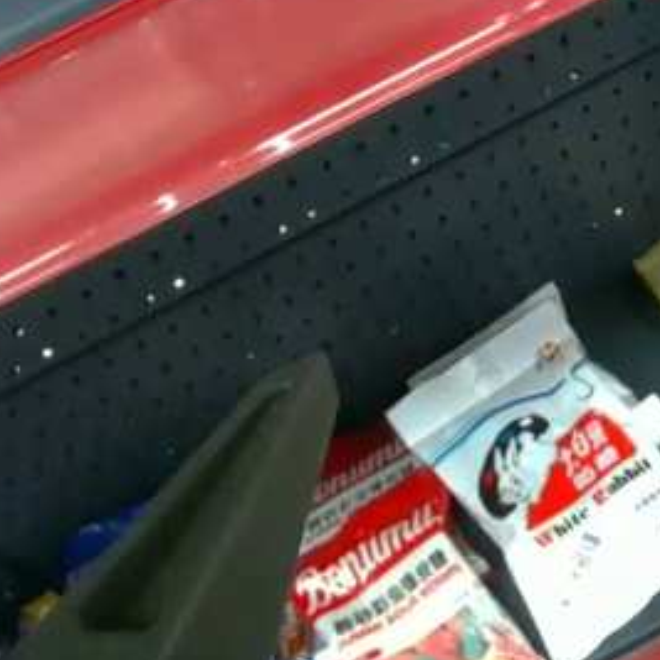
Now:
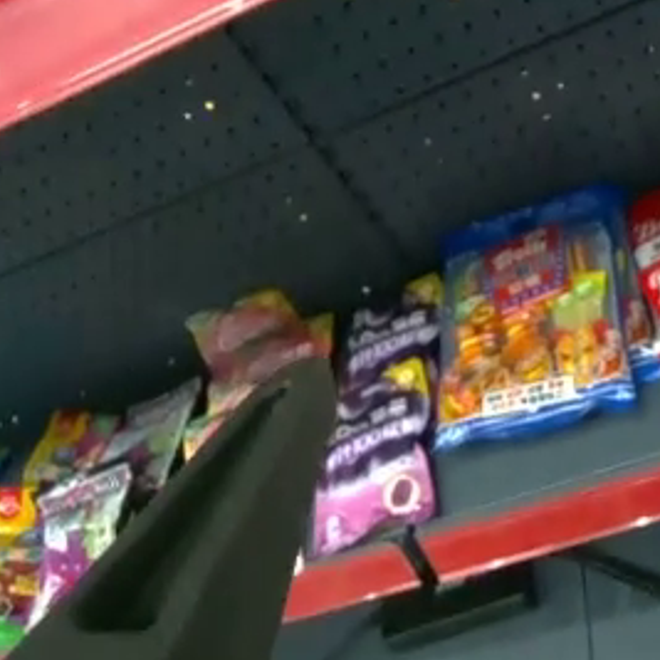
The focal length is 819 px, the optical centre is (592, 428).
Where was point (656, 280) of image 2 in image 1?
[302, 585]
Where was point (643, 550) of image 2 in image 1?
out of view
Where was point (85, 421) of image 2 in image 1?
out of view
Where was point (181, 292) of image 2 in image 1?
out of view
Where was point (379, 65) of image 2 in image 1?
out of view
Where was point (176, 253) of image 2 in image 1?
out of view
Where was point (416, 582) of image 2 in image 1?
out of view
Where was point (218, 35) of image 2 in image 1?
out of view
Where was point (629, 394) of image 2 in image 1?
out of view
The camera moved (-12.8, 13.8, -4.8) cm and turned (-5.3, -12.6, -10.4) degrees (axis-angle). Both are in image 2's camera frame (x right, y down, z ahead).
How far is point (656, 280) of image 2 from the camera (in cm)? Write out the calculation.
Match in image 1: (302, 585)
Lens distortion: small
With the camera's turn undone = (302, 585) rotated by (5.3, 12.6, 10.4) degrees = (479, 466)
Disparity in y = 466 - 280 = 186 px
Pixels from centre = 466 - 428 = 38 px
Depth = (focal length × move down - pixels from centre × move ahead) / disparity = (819 × 13.8 - 38 × (-4.8)) / 186 = (11302.2 - (-182.4)) / 186 = 11484.6 / 186 = 61.7 cm
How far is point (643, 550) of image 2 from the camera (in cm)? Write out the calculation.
Match in image 1: out of view, so can't triangulate
Estimated depth ≈ 98.8 cm
